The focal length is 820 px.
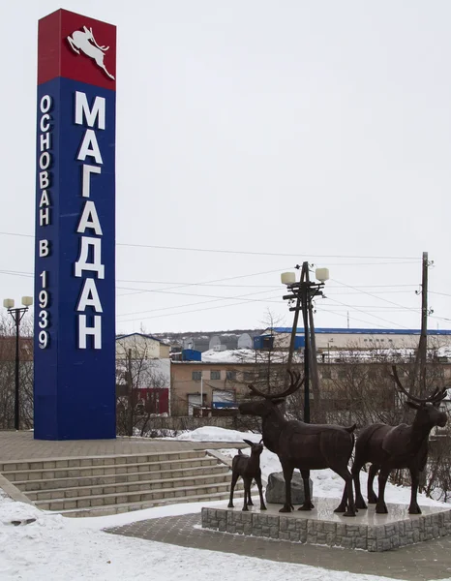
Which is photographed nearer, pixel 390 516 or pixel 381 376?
pixel 390 516

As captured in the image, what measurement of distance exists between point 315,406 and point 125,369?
26563 mm

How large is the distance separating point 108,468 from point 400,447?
6674mm

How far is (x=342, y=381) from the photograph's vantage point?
35.5 meters

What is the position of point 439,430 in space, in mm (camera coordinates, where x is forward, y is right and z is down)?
(26844, 6987, 4558)

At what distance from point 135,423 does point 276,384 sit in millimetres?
6546

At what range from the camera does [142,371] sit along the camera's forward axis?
53.8 meters

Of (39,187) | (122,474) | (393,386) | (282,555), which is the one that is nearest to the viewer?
(282,555)

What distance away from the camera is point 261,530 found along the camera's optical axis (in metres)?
11.7

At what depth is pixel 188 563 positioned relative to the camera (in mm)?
10016

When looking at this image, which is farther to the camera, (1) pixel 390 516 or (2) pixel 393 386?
(2) pixel 393 386

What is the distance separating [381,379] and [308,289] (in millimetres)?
9501

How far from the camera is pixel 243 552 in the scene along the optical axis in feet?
35.2

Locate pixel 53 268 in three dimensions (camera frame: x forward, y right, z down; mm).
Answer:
(22062, -4602, -583)

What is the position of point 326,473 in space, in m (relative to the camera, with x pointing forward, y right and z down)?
(17.34, 2.13, 3.86)

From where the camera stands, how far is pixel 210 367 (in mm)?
64438

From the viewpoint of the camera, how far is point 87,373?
22.3 m

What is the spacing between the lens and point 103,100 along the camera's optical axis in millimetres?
23453

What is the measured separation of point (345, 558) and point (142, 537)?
10.8 ft

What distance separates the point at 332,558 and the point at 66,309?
43.8 ft

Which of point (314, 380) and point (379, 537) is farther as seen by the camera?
point (314, 380)

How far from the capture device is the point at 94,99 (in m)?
23.2

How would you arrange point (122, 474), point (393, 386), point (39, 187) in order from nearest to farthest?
point (122, 474)
point (39, 187)
point (393, 386)
